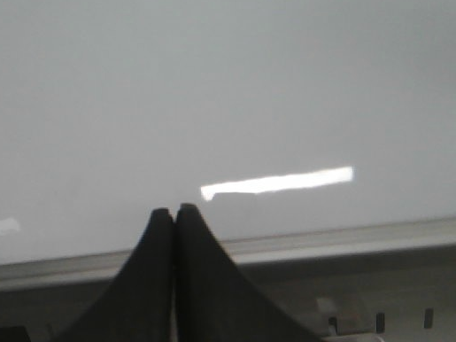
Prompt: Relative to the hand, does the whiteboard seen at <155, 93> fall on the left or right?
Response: Left.

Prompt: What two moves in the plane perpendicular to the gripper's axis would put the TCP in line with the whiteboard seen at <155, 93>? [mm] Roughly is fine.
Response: Left by 13 millimetres, down by 27 millimetres.

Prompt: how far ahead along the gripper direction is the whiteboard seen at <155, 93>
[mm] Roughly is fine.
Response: 219 millimetres.

